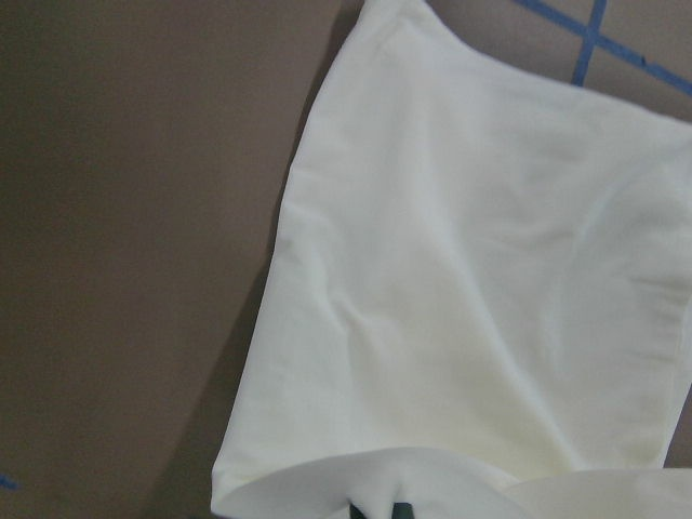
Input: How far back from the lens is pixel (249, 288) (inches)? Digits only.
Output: 12.4
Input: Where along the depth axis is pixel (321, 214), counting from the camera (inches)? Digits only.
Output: 12.6
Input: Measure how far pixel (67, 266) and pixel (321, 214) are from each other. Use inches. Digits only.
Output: 6.0
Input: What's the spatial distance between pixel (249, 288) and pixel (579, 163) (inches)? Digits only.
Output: 9.7
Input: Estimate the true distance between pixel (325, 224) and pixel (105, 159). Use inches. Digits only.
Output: 5.4
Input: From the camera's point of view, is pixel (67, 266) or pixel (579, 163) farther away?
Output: pixel (579, 163)
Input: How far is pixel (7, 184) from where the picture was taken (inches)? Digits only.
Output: 11.3
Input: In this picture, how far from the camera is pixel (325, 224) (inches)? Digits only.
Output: 12.6
